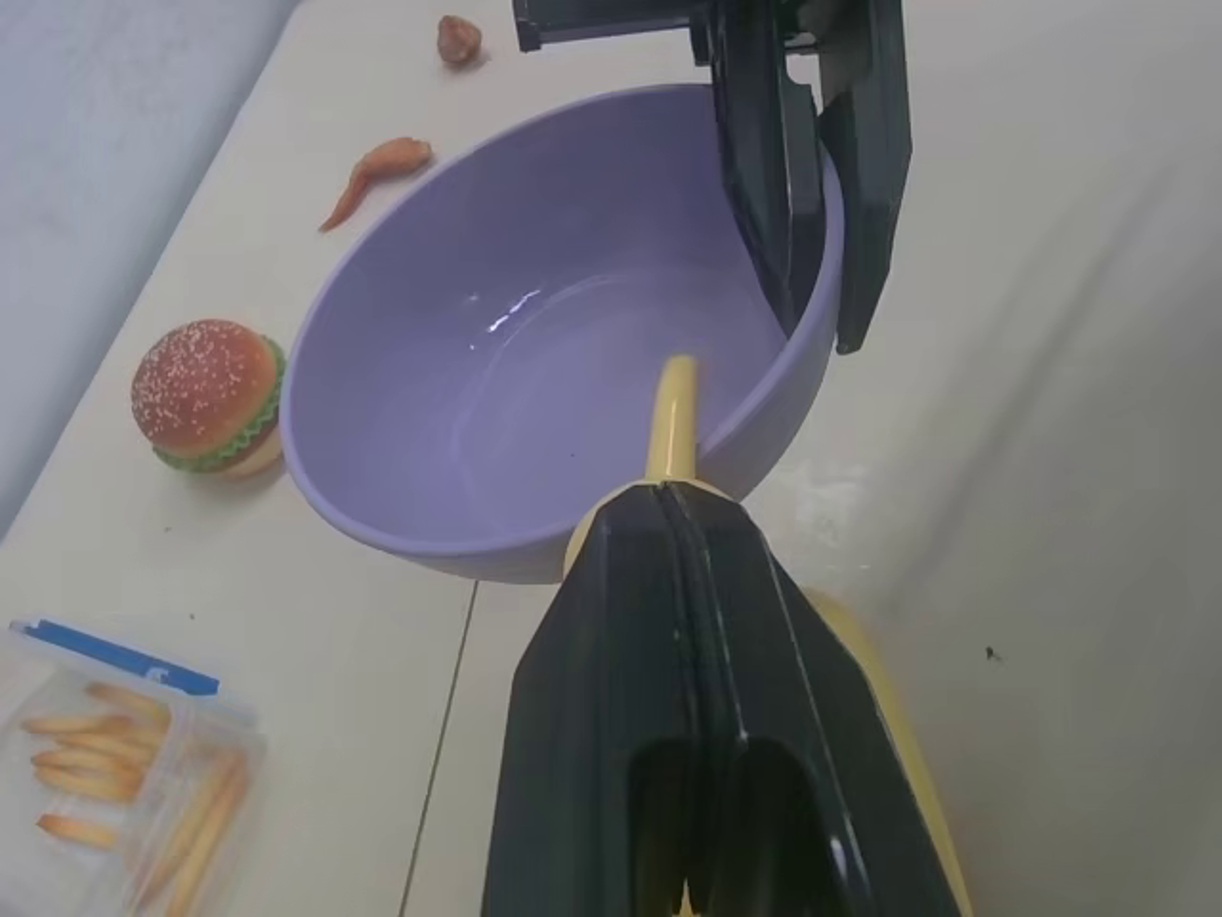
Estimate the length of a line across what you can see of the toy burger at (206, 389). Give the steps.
Real size ≈ 7.8 cm
Endpoints: (203, 473), (209, 320)
Size in the image = √((209 − 203)² + (473 − 320)²) = 153 px
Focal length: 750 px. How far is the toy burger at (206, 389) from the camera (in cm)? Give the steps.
Distance from the camera = focal length × real size ÷ size in the image = 750 × 7.8 ÷ 153 = 38.2 cm
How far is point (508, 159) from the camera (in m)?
0.19
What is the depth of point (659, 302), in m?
0.20
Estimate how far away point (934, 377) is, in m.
0.30
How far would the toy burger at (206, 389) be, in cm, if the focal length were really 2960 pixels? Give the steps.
Distance from the camera = focal length × real size ÷ size in the image = 2960 × 7.8 ÷ 153 = 150.9 cm
